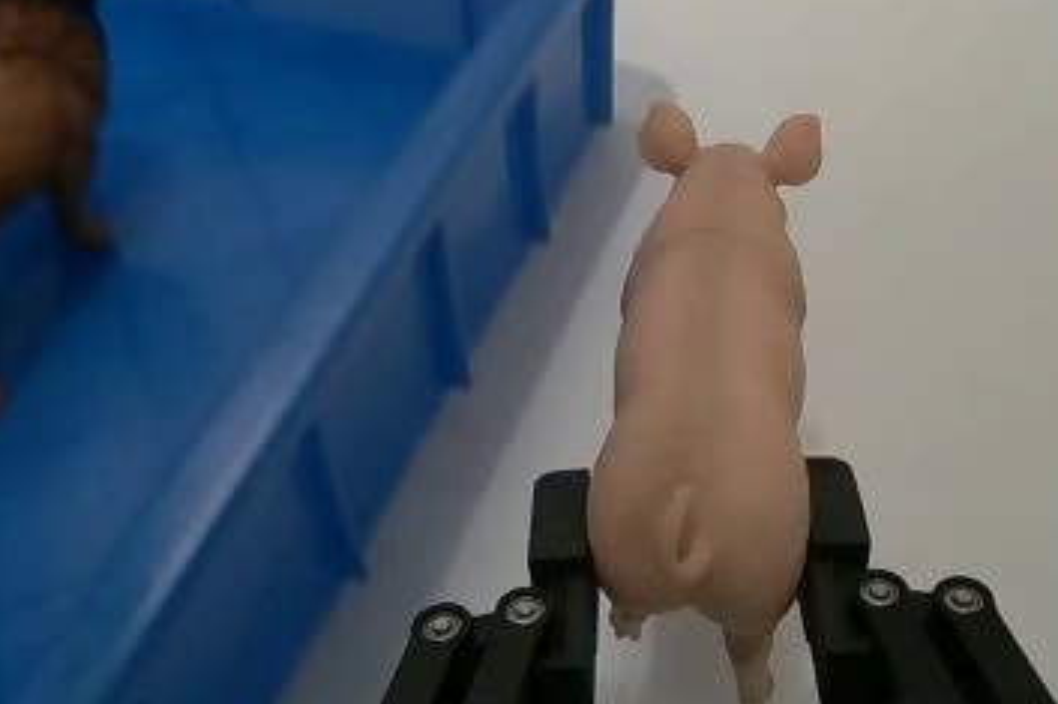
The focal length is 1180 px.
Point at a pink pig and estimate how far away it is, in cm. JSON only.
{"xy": [702, 501], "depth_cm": 15.2}
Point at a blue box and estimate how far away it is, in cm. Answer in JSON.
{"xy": [1, 639], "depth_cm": 20.6}
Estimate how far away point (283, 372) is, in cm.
16.5
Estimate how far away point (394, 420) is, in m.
0.22
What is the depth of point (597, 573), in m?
0.15
